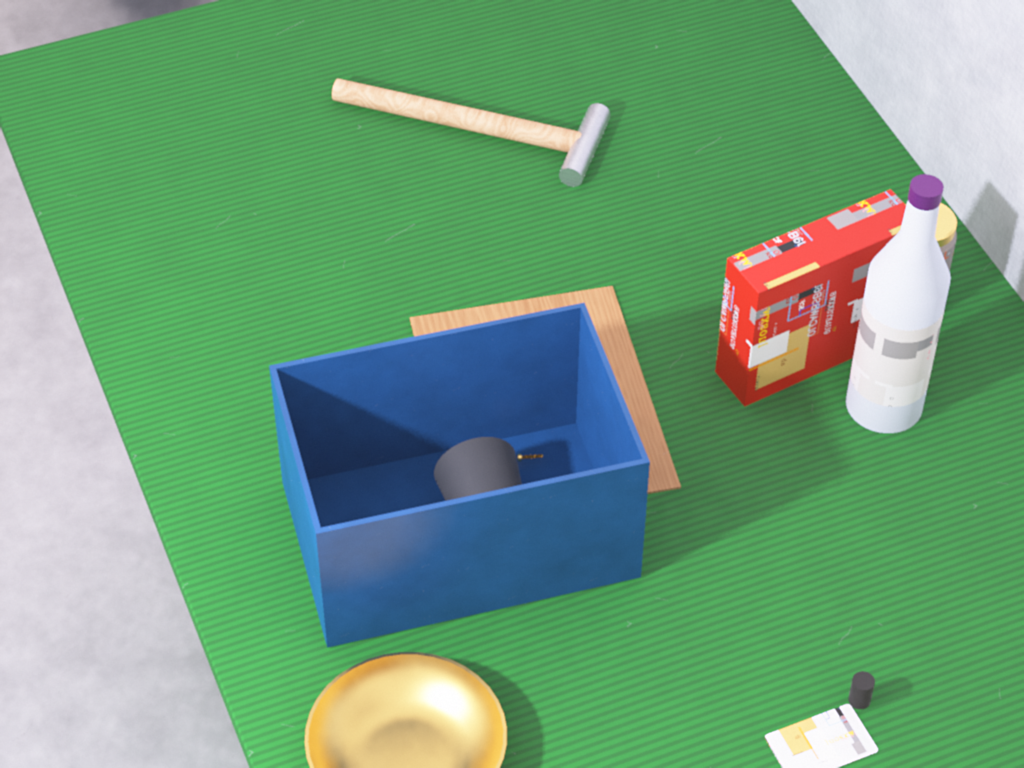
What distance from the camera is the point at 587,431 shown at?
2195mm

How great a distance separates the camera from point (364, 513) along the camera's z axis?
2.164 meters

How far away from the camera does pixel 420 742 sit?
199.8 cm

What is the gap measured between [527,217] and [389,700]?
635 mm

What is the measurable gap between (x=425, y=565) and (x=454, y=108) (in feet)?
2.251

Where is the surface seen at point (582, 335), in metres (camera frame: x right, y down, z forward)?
(0.066, -0.046, 2.131)

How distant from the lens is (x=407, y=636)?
2077mm

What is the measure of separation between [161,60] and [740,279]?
2.660 feet

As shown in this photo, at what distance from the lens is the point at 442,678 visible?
2.020 meters

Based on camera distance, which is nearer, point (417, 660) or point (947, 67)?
point (417, 660)

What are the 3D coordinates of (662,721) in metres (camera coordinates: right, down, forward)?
(0.134, 0.301, 2.018)

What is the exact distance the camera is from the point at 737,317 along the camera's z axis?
7.214 feet

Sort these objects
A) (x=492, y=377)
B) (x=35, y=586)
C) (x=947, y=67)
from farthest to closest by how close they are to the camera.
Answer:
(x=35, y=586) > (x=947, y=67) > (x=492, y=377)

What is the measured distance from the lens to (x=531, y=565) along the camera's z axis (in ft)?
6.751

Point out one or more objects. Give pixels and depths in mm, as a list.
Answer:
- card (822, 741): 2004 mm
- box (800, 298): 2181 mm

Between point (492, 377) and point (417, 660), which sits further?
point (492, 377)

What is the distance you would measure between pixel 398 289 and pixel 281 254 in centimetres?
13.5

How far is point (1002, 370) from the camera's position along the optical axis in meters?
2.296
